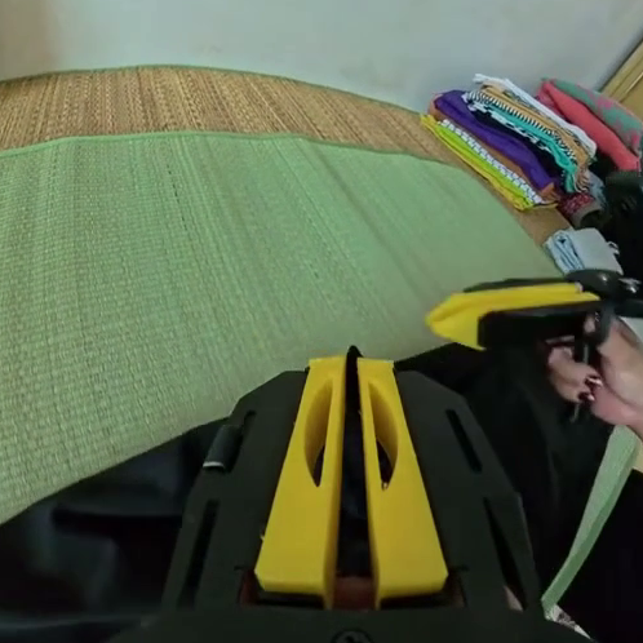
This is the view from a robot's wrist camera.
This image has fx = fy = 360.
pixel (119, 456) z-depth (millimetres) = 259
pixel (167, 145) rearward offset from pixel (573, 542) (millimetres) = 215
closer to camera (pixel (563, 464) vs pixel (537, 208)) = pixel (563, 464)
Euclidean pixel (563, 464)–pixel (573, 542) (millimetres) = 101
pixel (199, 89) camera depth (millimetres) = 675
